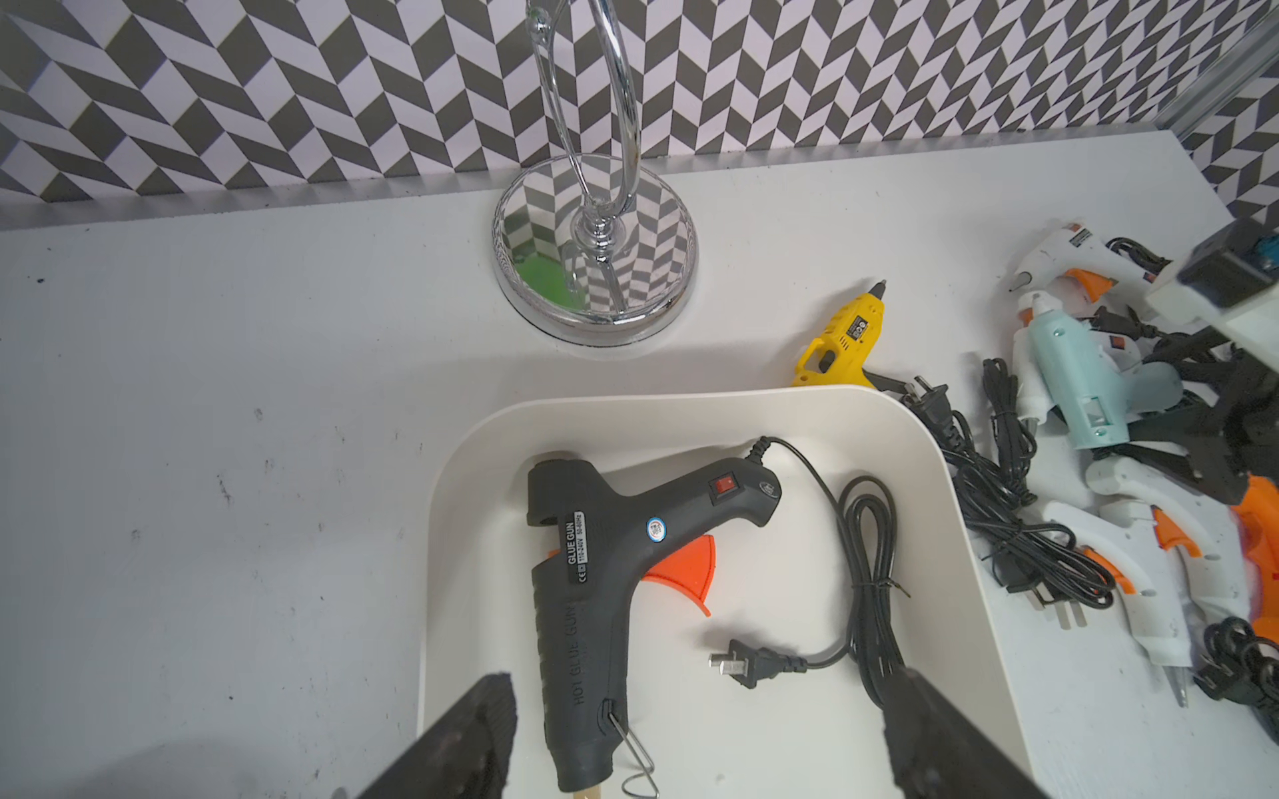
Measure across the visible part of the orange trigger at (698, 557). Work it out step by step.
Actual size ≈ 3.7 cm
Edge pixels: (679, 591), (711, 536)
Size in the image = √((711 - 679)² + (591 - 536)²) = 64 px
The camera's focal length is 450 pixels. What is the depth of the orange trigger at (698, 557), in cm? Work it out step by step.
Distance from the camera = focal length × actual size / size in the image = 450 × 3.7 / 64 = 26.0 cm
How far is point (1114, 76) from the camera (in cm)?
46.6
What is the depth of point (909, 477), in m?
0.27
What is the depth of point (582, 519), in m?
0.24
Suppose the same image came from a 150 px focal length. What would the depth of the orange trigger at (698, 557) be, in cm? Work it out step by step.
Distance from the camera = focal length × actual size / size in the image = 150 × 3.7 / 64 = 8.7 cm
